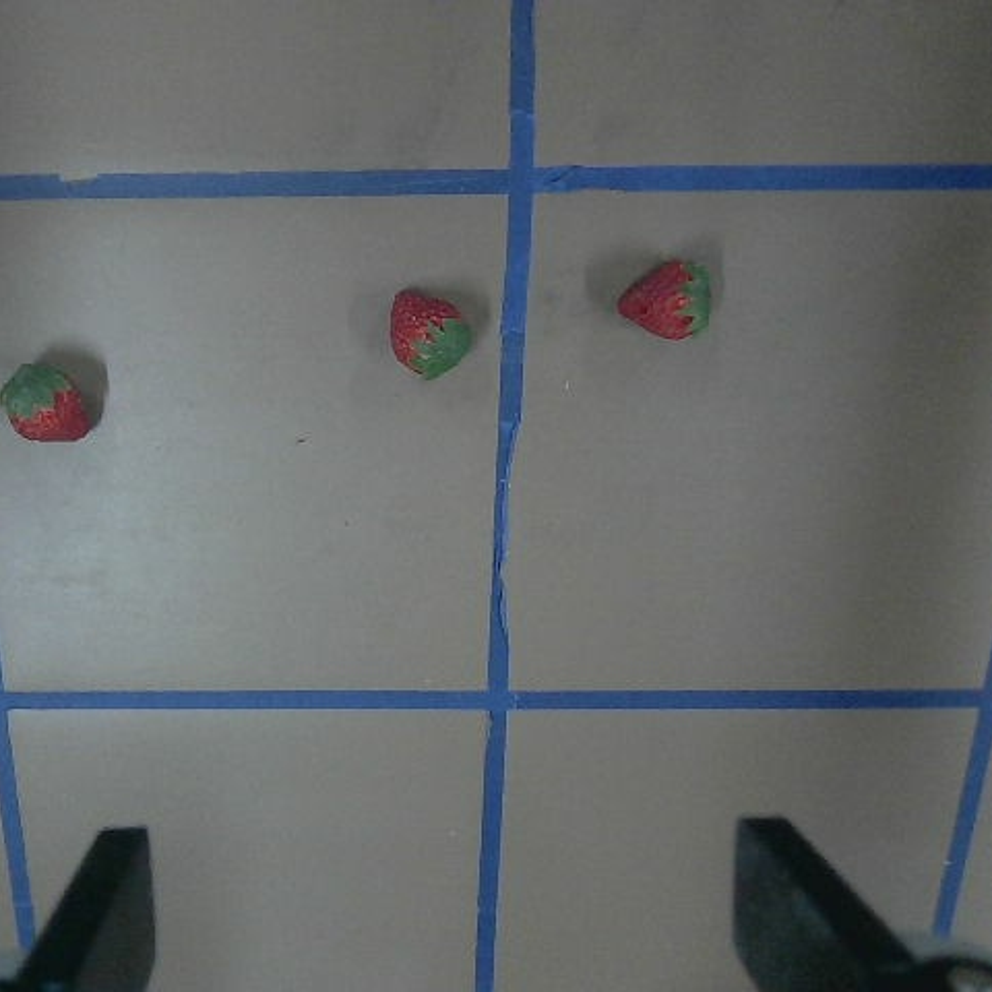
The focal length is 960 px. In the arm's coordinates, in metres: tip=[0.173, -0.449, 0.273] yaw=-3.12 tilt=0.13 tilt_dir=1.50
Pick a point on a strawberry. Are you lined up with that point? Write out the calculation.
Strawberry: at (666, 300)
Spot straight below the gripper: (402, 481)
Offset right in the image ≈ 0.106 m
Offset up in the image ≈ 0.079 m
Image right, in the arm's axes = (cos(yaw), sin(yaw)) = (cos(-3.12), sin(-3.12)) = (-1.000, -0.022)
Image up, in the arm's axes = (-sin(yaw), cos(yaw)) = (0.022, -1.000)
Move = offset right × image right + offset up × image up = 0.106 × (-1.000, -0.022) + 0.079 × (0.022, -1.000) = (-0.104, -0.081) m
Target = tip + move = (0.173, -0.449) + (-0.104, -0.081) = (0.069, -0.530) m
Length of the move = √((-0.104)² + (-0.081)²) = 0.132 m
Lined up (within 0.02 m)? 0.132 ≥ 0.02, so no
